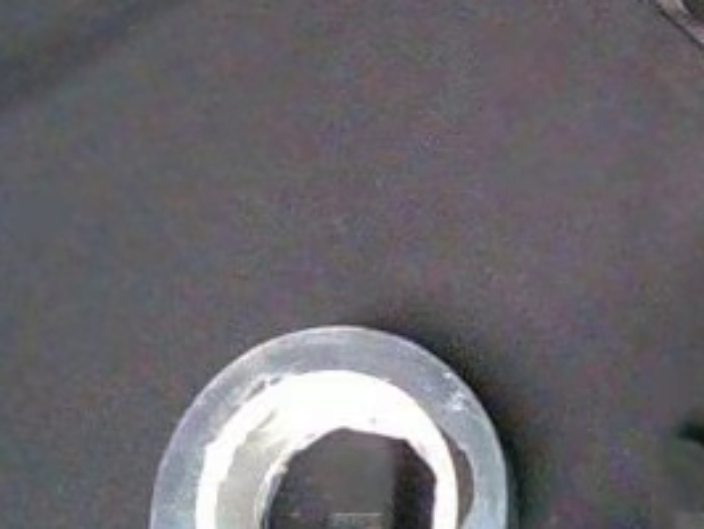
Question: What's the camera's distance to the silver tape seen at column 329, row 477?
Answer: It's 7.5 inches away.

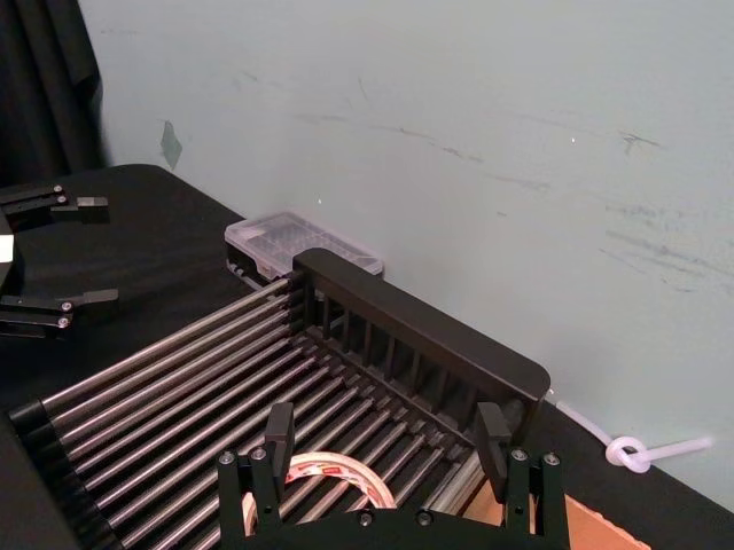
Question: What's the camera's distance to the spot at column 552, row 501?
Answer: It's 5.5 inches away.

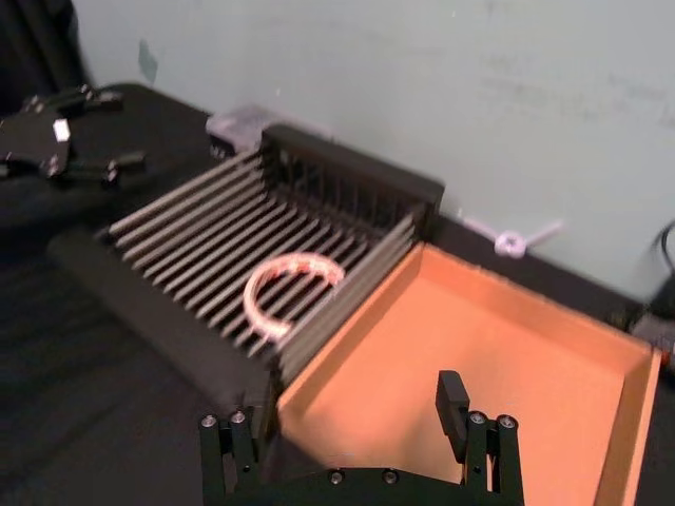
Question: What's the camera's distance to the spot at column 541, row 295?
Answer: It's 15.4 inches away.

